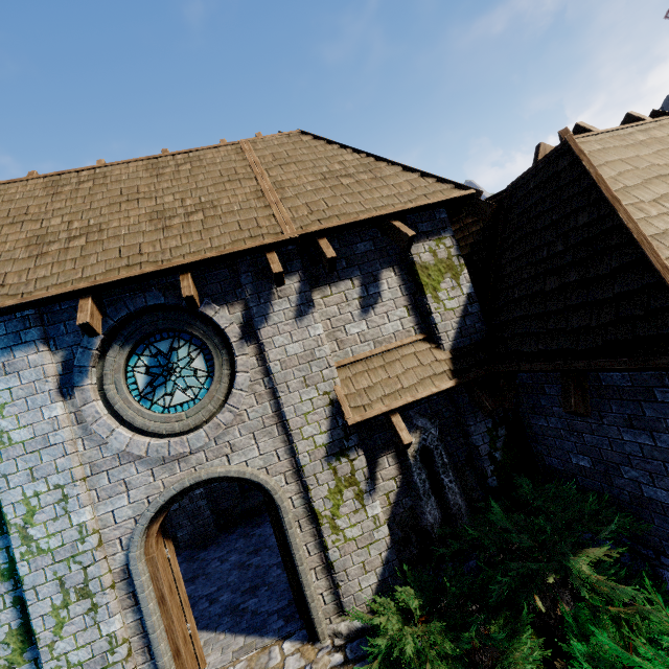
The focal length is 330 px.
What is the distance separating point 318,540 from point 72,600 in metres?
3.31

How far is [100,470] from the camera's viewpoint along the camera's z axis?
4754 millimetres

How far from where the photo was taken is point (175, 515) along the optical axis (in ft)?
31.4

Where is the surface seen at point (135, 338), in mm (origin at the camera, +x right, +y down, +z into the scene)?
(-3079, 57, 5172)

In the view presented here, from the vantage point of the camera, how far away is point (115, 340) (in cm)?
508

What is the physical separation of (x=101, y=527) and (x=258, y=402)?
268 centimetres

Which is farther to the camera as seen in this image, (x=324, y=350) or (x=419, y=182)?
(x=419, y=182)

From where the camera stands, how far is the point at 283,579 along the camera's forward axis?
22.0ft

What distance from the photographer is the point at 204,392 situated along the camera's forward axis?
5367 millimetres

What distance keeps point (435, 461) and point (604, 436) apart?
2.39 m

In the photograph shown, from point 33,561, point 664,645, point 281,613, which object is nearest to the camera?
point 664,645

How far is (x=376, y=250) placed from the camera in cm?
605

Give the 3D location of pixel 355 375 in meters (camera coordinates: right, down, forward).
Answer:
(0.36, 0.69, 5.57)

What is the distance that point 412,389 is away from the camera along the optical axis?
5.40 metres

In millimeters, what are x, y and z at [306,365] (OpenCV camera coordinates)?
(-444, 494, 5359)

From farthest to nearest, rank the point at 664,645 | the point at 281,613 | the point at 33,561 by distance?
the point at 281,613, the point at 33,561, the point at 664,645

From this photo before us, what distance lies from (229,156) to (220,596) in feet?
29.8

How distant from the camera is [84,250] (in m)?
5.11

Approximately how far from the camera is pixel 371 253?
237 inches

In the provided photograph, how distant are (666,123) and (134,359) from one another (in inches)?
380

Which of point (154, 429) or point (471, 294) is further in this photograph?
point (471, 294)

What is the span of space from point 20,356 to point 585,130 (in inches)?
380
